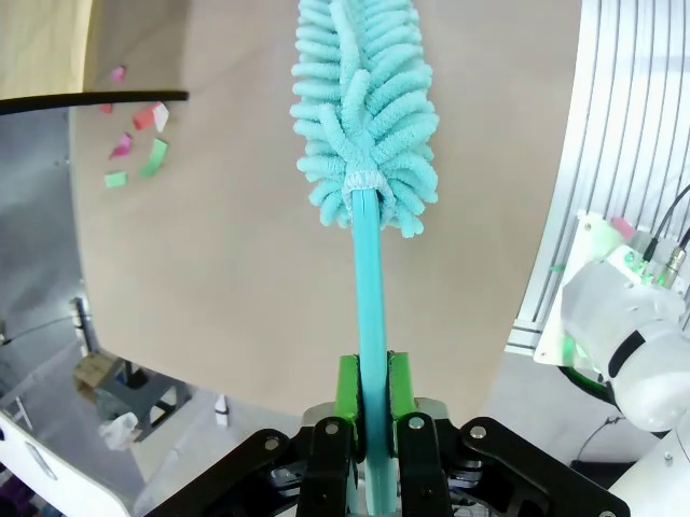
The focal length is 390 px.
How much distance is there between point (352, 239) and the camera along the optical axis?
40.6cm

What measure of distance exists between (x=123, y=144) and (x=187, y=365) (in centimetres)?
31.9

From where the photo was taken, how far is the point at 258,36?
1.136 ft

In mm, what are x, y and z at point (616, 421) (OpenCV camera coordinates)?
(1210, 712, 1392)

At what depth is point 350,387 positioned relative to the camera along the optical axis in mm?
124

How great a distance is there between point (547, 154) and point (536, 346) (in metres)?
0.335

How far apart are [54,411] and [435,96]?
3398 millimetres

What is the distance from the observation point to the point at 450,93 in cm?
33.5

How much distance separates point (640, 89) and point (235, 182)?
54.7 cm

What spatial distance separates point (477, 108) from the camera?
1.099 feet

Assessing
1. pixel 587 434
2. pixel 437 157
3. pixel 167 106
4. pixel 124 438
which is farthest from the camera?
pixel 587 434

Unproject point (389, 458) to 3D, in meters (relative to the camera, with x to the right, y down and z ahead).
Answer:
(0.014, 0.067, 0.125)

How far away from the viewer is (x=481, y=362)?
0.427m

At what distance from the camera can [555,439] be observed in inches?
58.17

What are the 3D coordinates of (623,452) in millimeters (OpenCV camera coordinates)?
(1356, 931, 1443)

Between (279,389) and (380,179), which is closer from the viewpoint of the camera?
(380,179)

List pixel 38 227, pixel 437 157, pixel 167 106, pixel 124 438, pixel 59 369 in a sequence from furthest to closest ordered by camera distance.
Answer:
pixel 59 369 > pixel 38 227 > pixel 124 438 > pixel 167 106 > pixel 437 157

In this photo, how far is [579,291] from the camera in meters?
0.477

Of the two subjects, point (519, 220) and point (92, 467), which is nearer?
point (519, 220)

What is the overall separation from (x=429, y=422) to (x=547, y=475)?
0.121ft

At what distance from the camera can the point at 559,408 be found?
1421mm

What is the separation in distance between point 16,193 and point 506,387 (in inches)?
105.35

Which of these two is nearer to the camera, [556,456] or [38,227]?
[556,456]
